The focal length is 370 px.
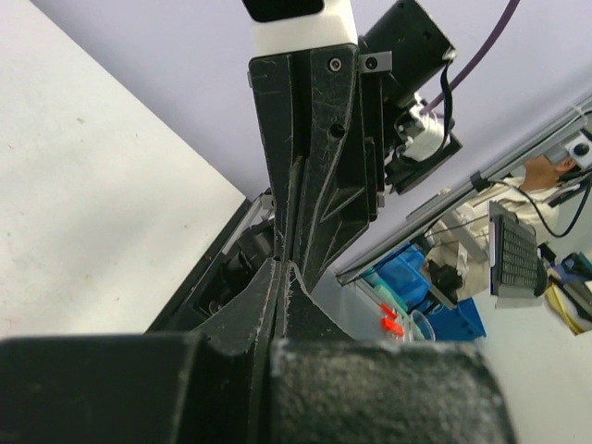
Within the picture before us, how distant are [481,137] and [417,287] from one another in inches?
22.55

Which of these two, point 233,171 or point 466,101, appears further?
point 233,171

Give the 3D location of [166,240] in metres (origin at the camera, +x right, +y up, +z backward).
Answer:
(-0.214, -0.023, -0.611)

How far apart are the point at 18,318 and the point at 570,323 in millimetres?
2757

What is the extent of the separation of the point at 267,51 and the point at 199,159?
643 millimetres

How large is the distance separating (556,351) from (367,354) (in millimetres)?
2754

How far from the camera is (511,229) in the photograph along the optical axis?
0.69 m

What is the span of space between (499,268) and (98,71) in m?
0.87

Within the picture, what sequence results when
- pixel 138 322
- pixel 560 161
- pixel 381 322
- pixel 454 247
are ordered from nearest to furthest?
1. pixel 138 322
2. pixel 560 161
3. pixel 381 322
4. pixel 454 247

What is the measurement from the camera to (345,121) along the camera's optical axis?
0.17 metres

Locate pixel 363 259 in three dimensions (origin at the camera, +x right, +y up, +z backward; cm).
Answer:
(17.3, -8.3, -90.4)

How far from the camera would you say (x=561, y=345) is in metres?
2.16

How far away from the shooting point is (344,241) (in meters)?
0.20

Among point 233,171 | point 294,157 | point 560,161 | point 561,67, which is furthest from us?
point 233,171

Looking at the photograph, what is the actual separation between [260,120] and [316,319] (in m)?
0.13

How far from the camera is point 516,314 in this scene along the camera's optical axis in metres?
2.51

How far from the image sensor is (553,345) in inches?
86.46

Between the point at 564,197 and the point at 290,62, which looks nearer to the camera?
the point at 290,62

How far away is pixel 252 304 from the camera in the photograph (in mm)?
97

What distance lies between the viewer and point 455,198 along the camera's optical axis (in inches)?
30.53

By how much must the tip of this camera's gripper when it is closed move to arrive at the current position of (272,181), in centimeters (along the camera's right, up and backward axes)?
(-0.6, 3.9, -3.1)

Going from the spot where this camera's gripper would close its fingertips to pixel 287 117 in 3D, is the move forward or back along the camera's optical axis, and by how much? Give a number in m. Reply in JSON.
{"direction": "forward", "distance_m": 0.034}

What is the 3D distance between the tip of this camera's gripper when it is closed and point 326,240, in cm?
4.6

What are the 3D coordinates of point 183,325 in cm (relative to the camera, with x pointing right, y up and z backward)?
(-16.4, -14.7, -53.8)

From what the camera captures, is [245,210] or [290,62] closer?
[290,62]

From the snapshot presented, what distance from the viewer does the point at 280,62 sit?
0.18m

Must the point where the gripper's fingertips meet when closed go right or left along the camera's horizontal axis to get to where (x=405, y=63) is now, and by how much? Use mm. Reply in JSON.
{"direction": "right", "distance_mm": 81}
